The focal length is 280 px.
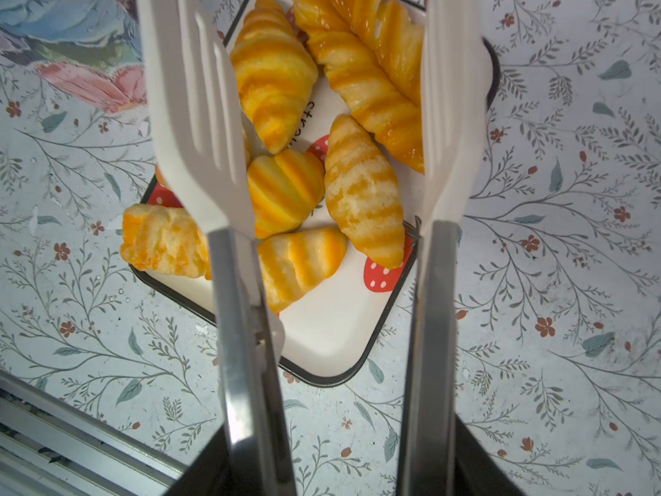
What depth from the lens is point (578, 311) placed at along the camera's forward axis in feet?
0.84

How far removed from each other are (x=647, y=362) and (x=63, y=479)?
58.5cm

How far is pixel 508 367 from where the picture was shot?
26.1cm

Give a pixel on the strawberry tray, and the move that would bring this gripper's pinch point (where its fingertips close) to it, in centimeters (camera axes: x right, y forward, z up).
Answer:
[327,331], offset (-0.6, 18.1, -2.8)

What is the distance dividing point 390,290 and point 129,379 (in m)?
0.28

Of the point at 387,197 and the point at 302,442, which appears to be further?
the point at 302,442

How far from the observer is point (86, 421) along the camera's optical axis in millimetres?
303

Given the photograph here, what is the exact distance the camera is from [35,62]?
0.755 ft

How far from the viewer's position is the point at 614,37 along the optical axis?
0.26m

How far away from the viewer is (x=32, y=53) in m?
0.22

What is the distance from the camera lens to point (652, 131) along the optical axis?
25.4 centimetres

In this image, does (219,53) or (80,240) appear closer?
(219,53)

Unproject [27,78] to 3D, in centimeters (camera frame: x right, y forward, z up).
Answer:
(-33.9, 32.3, 17.8)

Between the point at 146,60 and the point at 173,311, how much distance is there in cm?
28.2

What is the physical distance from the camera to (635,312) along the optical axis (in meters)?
0.25

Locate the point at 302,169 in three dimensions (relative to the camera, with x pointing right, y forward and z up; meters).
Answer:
(-0.025, 0.250, 0.066)

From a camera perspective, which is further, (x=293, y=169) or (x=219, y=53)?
(x=293, y=169)

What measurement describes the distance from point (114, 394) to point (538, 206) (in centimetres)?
46.6
